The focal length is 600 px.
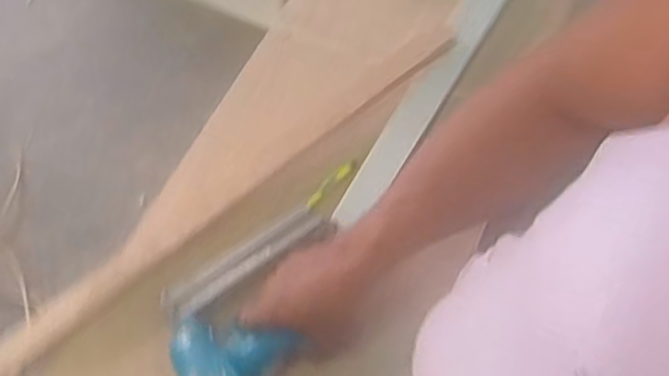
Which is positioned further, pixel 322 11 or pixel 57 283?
pixel 57 283

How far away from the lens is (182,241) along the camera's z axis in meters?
0.697

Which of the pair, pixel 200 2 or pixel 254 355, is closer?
pixel 254 355

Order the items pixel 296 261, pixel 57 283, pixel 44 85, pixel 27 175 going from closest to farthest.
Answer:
pixel 296 261
pixel 57 283
pixel 27 175
pixel 44 85

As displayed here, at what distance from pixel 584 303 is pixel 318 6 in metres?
0.687

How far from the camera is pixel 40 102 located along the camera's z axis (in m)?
1.741

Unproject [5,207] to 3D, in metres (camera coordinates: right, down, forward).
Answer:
(-0.922, 0.061, 1.563)

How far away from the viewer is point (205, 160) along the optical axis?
767mm

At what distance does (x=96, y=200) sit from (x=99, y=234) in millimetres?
117

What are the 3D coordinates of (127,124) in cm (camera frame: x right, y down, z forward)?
(-61.6, -18.6, 170.0)

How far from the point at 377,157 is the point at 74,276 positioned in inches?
38.17

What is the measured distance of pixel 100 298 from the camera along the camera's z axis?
26.05 inches

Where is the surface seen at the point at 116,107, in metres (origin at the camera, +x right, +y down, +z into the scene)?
(-0.661, -0.242, 1.723)

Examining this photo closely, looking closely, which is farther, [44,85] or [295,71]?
[44,85]

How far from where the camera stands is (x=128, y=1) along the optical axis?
1.825 meters

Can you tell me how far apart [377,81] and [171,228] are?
13.03 inches

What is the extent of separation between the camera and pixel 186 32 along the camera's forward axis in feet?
5.941

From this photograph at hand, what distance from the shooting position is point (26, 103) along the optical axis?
1.758 m

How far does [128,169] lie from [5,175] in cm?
37.0

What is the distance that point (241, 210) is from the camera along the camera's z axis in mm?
729

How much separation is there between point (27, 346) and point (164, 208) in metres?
0.218

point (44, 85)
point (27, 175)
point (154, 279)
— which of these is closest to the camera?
point (154, 279)

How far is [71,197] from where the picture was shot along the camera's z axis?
1.577 metres
